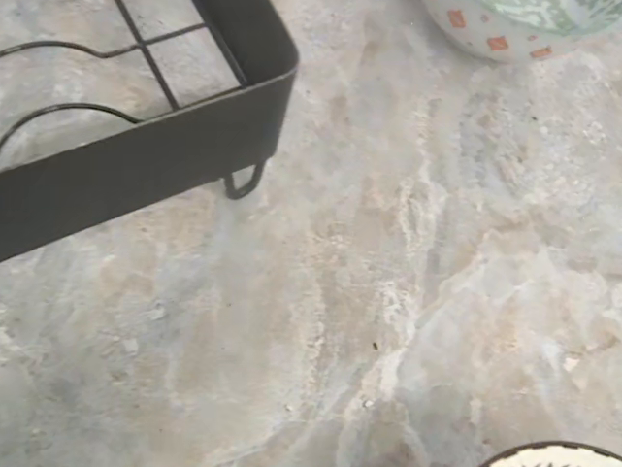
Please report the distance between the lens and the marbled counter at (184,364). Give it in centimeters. 25.5 centimeters from the camera.
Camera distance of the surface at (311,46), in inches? Somewhere near 13.5 inches.
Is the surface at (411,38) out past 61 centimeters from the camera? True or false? False
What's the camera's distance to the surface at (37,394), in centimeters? That's 23.8 centimeters.
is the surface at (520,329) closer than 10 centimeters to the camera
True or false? False
